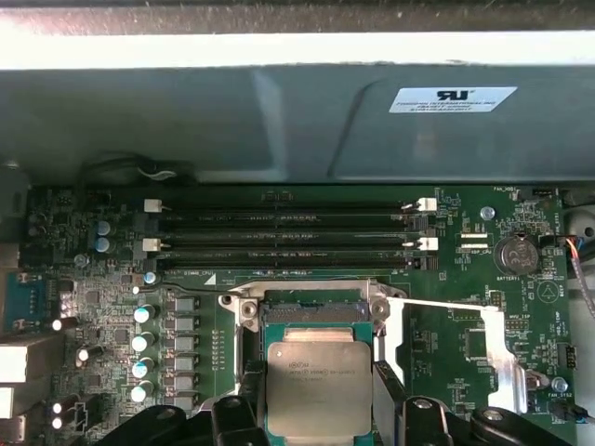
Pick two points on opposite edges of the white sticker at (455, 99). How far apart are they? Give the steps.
Actual size ≈ 3.0 cm
Edge pixels: (393, 101), (505, 99)
Apparent size = √((505 − 393)² + (101 − 99)²) = 112 px
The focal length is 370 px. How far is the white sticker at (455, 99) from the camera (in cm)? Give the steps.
Depth = focal length × actual size ÷ apparent size = 370 × 3.0 ÷ 112 = 9.9 cm
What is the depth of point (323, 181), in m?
0.205
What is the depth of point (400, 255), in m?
0.201
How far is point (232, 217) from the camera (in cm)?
20.5
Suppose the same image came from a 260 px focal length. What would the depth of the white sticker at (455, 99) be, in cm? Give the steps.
Depth = focal length × actual size ÷ apparent size = 260 × 3.0 ÷ 112 = 7.0 cm
